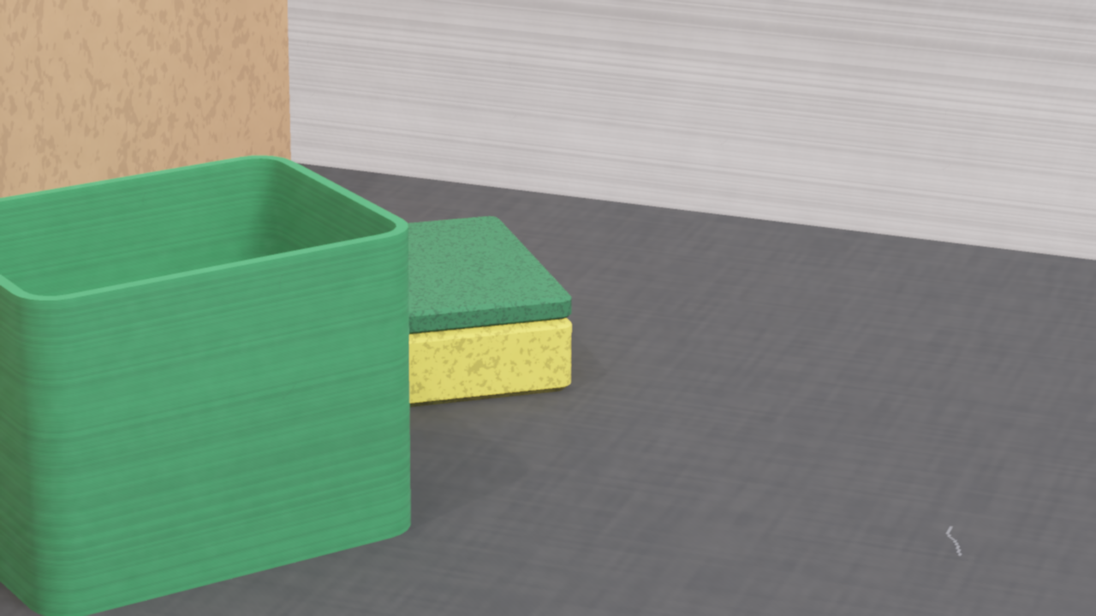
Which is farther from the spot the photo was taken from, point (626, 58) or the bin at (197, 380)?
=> Point (626, 58)
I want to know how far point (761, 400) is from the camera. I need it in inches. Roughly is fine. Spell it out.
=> Twenty-eight inches
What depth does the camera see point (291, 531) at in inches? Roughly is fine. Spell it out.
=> Twenty-five inches
